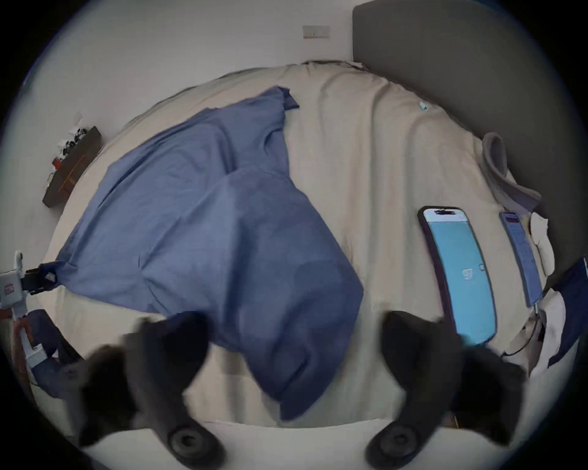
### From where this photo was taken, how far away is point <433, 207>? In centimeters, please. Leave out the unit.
15.5

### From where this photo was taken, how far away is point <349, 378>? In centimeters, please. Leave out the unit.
9.6

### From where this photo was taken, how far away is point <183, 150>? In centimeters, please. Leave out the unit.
27.3

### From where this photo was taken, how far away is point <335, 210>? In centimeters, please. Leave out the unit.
17.0

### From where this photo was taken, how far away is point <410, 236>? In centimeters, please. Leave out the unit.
14.6

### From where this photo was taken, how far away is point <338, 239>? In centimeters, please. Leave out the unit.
15.4

